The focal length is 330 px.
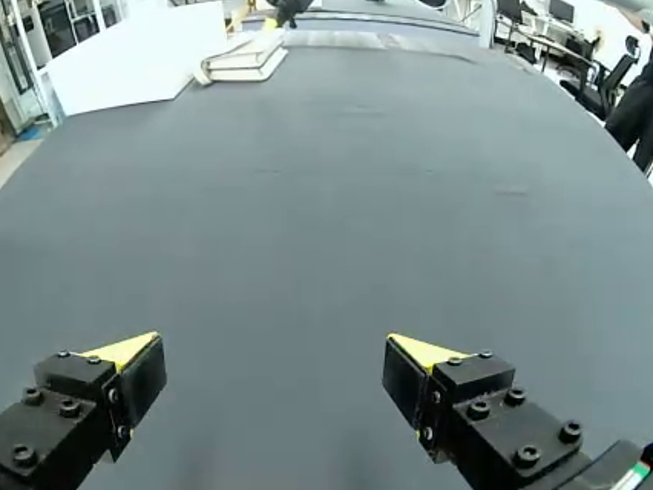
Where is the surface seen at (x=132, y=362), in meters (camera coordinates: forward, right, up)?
(0.080, -0.057, -0.037)

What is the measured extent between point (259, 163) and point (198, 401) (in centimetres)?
28.9

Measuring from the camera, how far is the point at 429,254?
11.96 inches

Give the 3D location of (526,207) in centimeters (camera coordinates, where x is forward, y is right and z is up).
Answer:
(35.7, 25.9, 4.3)

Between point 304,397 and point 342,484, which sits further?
point 304,397

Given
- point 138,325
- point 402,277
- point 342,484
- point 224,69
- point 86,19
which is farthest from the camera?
point 86,19

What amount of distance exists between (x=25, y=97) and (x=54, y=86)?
287.6 centimetres

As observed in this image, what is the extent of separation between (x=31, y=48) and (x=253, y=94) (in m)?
3.170

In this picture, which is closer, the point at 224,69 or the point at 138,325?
the point at 138,325

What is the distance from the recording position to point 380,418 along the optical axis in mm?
206

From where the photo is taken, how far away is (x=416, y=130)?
45.8cm

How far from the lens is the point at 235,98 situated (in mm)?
526

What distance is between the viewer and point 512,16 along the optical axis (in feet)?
5.285

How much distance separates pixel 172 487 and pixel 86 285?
21.4 cm

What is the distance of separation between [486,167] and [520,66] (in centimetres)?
75.3

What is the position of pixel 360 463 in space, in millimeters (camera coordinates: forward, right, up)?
(184, 30, -147)

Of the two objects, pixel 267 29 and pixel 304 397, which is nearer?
pixel 304 397

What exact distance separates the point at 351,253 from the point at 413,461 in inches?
7.45

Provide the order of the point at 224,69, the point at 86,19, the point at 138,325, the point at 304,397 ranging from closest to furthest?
1. the point at 304,397
2. the point at 138,325
3. the point at 224,69
4. the point at 86,19

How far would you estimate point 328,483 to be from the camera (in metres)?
0.174

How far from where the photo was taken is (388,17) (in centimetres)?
114.4

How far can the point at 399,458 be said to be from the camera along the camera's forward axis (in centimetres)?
18.6

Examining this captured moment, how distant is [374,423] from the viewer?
0.204 meters
